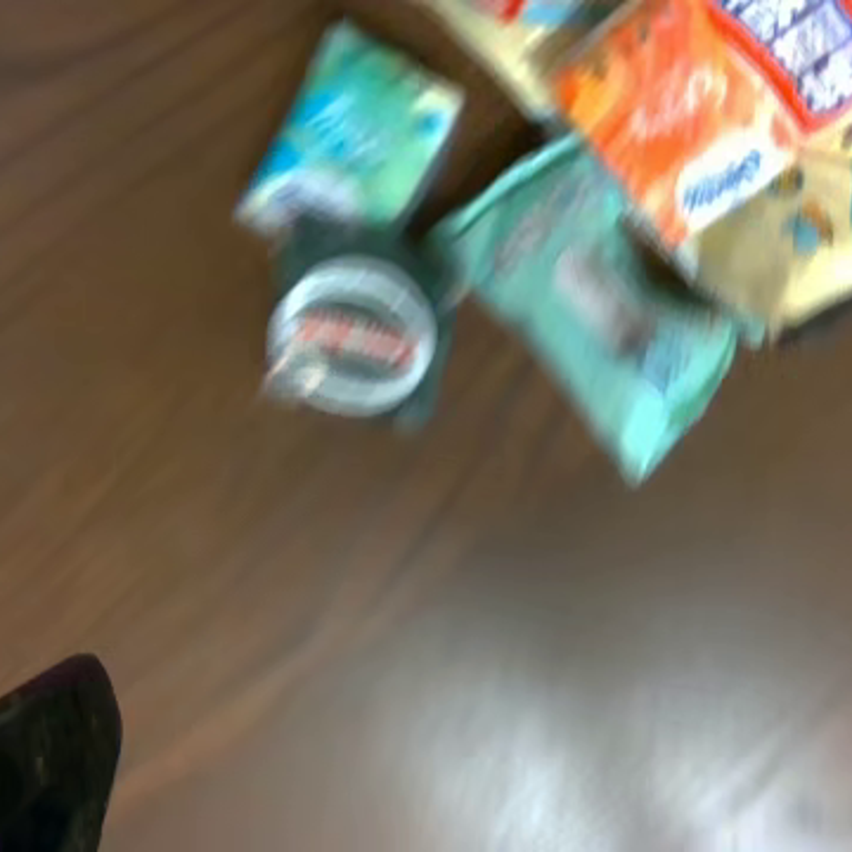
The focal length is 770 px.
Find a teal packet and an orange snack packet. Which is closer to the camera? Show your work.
Teal packet: pixel (633, 346), depth ≈ 28.0 cm
Orange snack packet: pixel (670, 102), depth ≈ 25.2 cm
Compare the depths: 25.2 < 28.0
Closer to the camera: orange snack packet
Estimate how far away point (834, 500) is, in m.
0.33
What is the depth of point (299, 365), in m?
0.29
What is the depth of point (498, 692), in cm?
33.2
